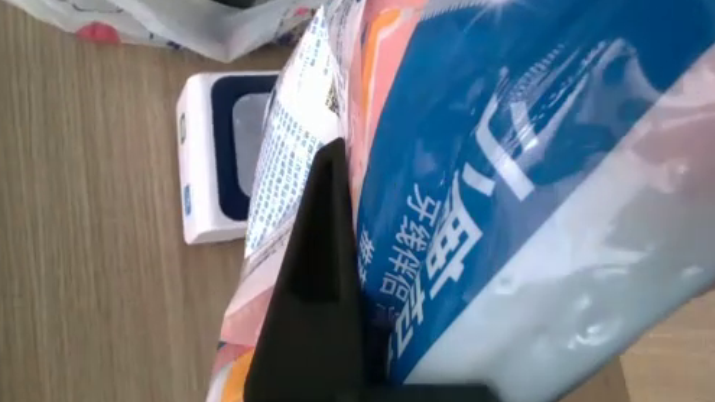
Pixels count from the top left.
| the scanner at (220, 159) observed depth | 25.6 centimeters |
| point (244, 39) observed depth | 29.9 centimeters |
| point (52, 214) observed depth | 26.4 centimeters |
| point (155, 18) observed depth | 27.0 centimeters |
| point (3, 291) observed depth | 24.8 centimeters |
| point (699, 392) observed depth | 32.9 centimeters |
